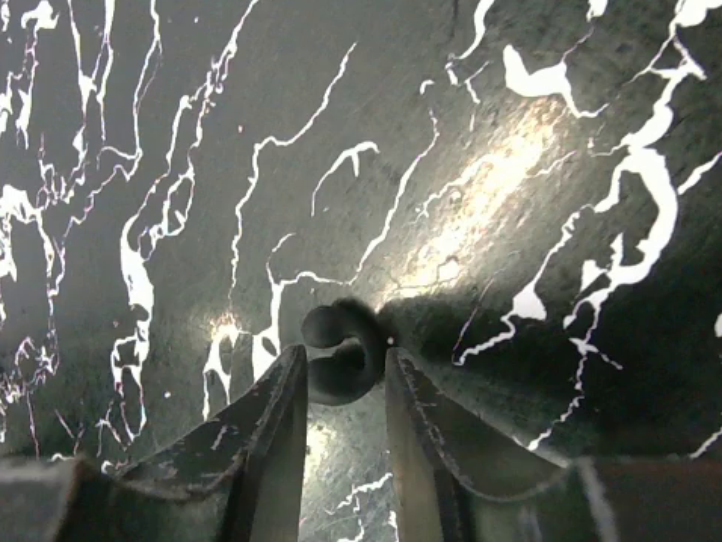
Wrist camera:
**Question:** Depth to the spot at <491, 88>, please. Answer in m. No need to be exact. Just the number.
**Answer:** 0.13

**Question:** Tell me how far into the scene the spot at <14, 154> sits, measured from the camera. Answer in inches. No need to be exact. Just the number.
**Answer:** 10

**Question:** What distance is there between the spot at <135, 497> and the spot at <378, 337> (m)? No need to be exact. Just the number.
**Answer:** 0.12

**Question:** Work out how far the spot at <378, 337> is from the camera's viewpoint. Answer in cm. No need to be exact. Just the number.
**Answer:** 16

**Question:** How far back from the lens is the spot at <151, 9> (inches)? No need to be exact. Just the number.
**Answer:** 7

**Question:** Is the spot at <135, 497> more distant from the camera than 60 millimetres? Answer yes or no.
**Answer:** No.

